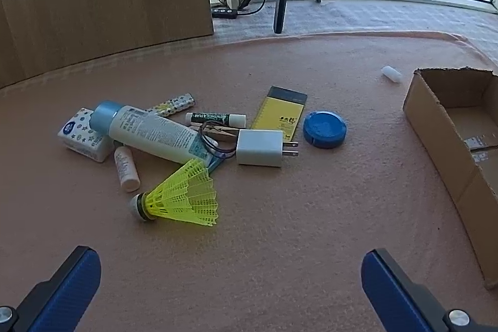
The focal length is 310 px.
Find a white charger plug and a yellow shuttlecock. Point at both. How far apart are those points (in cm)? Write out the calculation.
White charger plug: pixel (260, 148), depth ≈ 30.5 cm
Yellow shuttlecock: pixel (183, 198), depth ≈ 27.3 cm
Gap in the image plane ≈ 8.5 cm
Depth gap = 30.5 − 27.3 = 3.2 cm
Distance = √(gap in the image plane² + depth gap²) = √(8.5² + 3.2²) = 9.1 cm
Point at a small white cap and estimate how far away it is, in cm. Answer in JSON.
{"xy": [391, 73], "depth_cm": 39.6}
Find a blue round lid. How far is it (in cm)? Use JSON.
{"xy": [323, 128], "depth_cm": 33.0}
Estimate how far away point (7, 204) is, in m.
0.309
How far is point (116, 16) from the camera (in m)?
0.462
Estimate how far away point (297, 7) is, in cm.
57.3
